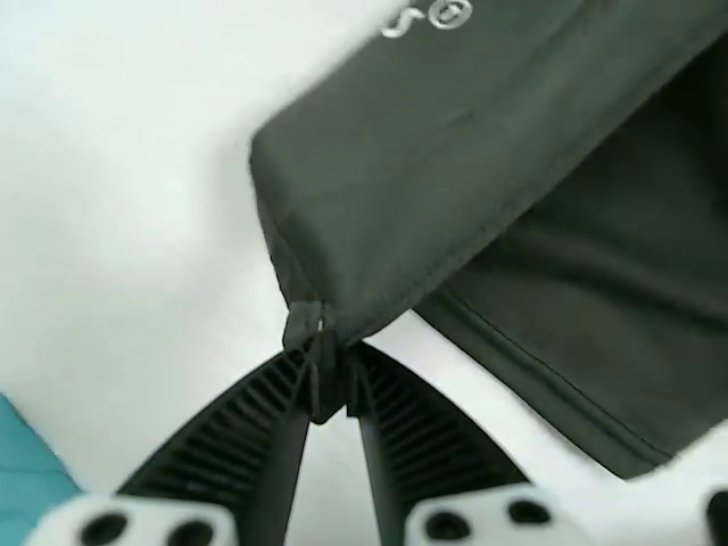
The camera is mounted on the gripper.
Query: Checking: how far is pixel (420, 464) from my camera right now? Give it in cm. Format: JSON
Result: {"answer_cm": 8.8}
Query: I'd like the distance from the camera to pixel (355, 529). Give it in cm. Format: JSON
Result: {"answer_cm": 26.4}
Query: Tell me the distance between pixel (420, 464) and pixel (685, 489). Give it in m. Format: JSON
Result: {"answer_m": 0.211}
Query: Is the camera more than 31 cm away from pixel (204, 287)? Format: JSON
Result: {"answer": false}
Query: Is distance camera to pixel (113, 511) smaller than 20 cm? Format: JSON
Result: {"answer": true}
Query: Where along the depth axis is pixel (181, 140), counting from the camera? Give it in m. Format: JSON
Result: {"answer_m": 0.210}
